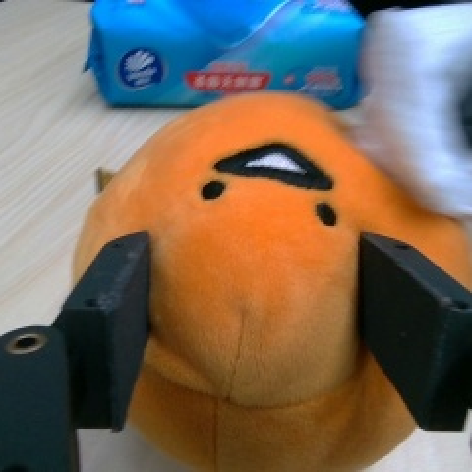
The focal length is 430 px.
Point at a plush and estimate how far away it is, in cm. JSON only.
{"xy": [252, 191], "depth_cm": 9.2}
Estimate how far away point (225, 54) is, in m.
0.29
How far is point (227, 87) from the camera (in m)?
0.31
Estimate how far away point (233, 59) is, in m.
0.30
